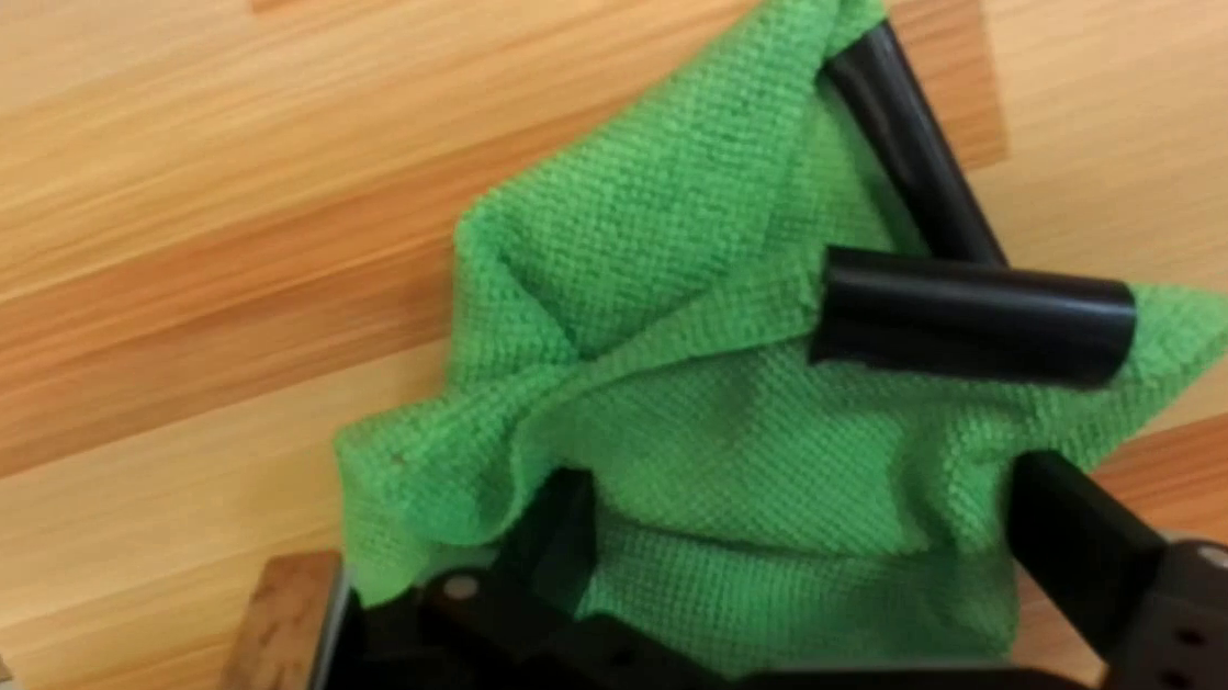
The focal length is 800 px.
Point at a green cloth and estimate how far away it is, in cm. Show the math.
Position in the image: (800, 481)
Opposite edges: (483, 198), (1013, 589)
Apparent size = √((1013 - 483)² + (589 - 198)²) = 659 px
Actual size ≈ 12.4 cm
Depth = focal length × actual size / apparent size = 800 × 12.4 / 659 = 15.1 cm
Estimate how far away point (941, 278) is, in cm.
12.8
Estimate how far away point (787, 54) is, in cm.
13.2
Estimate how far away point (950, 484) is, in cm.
14.7
